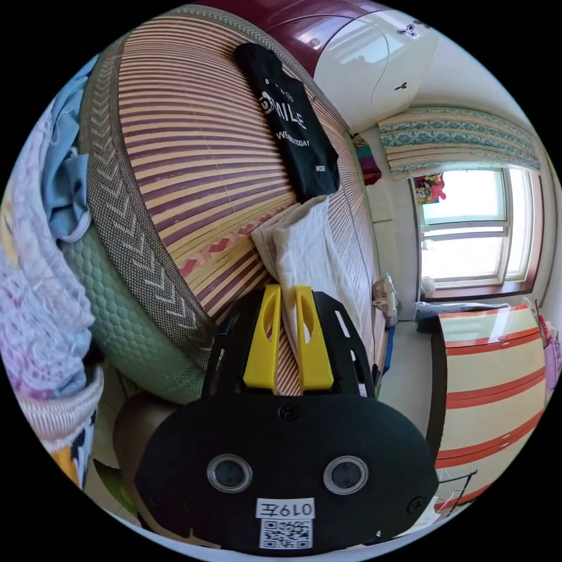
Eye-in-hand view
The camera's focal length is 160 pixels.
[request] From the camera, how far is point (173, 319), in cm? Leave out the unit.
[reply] 11.4
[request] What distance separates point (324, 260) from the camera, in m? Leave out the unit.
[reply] 0.318
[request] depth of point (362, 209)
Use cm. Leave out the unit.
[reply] 109.3
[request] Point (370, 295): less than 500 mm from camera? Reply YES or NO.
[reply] NO
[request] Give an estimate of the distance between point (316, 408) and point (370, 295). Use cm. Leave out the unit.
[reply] 107.5
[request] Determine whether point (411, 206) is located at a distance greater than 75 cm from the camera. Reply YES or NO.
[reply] YES
